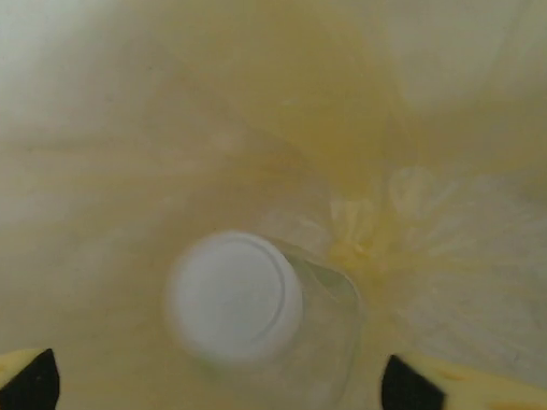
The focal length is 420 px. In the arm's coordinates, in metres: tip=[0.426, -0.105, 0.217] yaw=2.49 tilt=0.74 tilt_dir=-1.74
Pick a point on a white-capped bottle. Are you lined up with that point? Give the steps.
White-capped bottle: at (296, 329)
Where the gripper would land if lowered vertically: (336, 320)
Gap right in the picture ~ -0.026 m
Gap up in the picture ~ -0.007 m
Picture right, in the arm's axes = (cos(yaw), sin(yaw)) = (cos(2.49), sin(2.49)) = (-0.795, 0.606)
Picture up, in the arm's axes = (-sin(yaw), cos(yaw)) = (-0.606, -0.795)
Move = gap right * picture right + gap up * picture up = -0.026 * (-0.795, 0.606) + (-0.007) * (-0.606, -0.795) = (0.025, -0.010) m
Goal = tip + move = (0.426, -0.105) + (0.025, -0.010) = (0.451, -0.115) m
Distance to move = sqrt(0.025**2 + (-0.010)**2) = 0.027 m
Lined up (within 0.02 m)? 0.027 >= 0.02, so no
